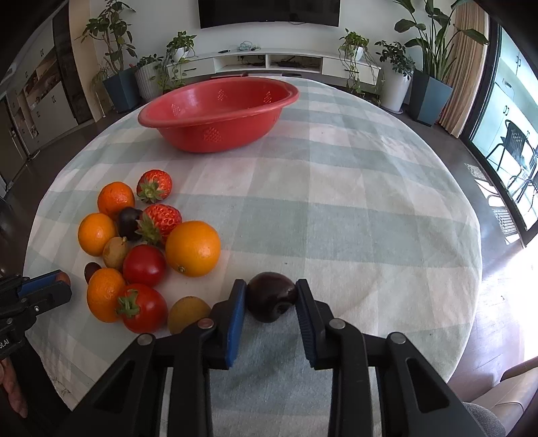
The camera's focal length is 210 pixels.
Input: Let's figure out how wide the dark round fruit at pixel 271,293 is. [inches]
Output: 1.1 inches.
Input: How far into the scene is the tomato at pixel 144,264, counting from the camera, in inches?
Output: 4.5 inches.
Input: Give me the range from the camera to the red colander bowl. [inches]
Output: 10.2 inches.
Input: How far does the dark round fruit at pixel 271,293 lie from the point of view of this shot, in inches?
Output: 4.2 inches.
